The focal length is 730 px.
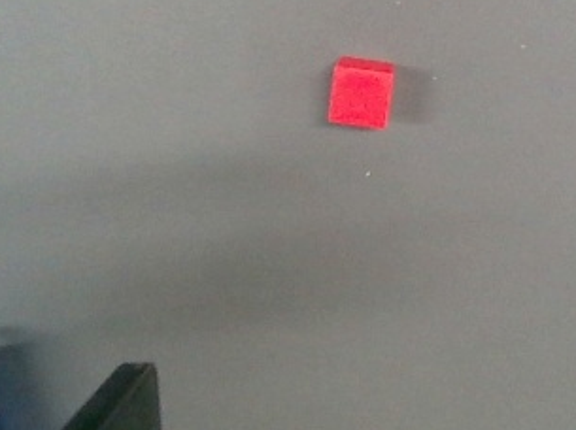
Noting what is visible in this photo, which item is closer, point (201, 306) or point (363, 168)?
point (363, 168)

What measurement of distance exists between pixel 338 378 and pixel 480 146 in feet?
0.66

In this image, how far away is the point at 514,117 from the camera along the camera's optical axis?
1.529 ft

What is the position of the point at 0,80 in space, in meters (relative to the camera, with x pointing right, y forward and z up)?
(-0.190, 0.515, 0.092)

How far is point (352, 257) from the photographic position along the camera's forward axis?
20.40 inches

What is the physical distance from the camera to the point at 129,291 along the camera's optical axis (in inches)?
21.82

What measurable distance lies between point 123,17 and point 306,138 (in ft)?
0.47

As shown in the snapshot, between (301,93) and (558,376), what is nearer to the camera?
(301,93)

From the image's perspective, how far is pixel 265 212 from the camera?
51.7 cm

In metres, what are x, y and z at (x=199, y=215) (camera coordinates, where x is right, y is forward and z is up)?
(-0.060, 0.526, 0.001)

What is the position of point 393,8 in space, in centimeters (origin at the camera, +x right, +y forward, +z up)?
(6.7, 45.5, 13.2)

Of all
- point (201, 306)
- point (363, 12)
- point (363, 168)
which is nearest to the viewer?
point (363, 12)

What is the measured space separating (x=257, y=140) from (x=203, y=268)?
0.10 m

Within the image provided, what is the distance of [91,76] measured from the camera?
0.50m

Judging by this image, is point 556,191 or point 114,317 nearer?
point 556,191

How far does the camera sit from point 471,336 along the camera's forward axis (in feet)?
1.72

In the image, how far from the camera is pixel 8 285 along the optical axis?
568mm

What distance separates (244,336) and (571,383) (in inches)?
9.47

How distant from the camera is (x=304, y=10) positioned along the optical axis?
0.47 m

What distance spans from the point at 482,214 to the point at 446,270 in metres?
0.05

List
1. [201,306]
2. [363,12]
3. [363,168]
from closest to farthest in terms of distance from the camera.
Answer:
[363,12]
[363,168]
[201,306]

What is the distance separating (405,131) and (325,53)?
7.3cm

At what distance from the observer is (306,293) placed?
20.99 inches
